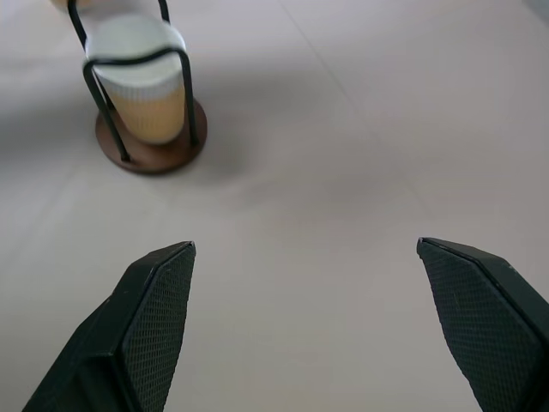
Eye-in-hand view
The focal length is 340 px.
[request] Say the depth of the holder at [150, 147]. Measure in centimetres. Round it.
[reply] 31 cm
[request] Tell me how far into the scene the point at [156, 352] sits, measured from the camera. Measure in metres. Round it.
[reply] 0.07 m
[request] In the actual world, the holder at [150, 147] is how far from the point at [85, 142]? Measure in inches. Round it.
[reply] 2 in
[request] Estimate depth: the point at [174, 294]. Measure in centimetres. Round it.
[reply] 8 cm
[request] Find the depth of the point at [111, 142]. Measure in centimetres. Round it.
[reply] 30 cm
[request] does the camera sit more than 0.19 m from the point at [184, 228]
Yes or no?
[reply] Yes
